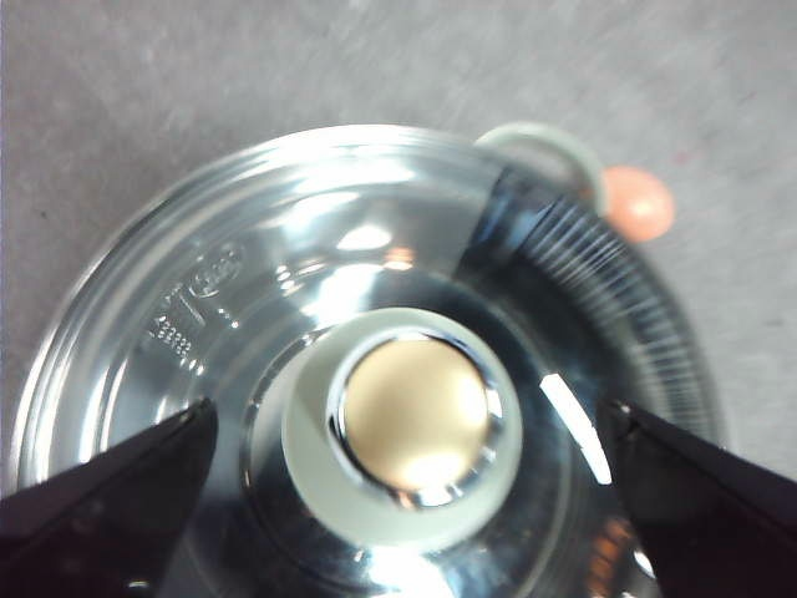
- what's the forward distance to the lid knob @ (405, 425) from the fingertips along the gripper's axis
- 10 mm
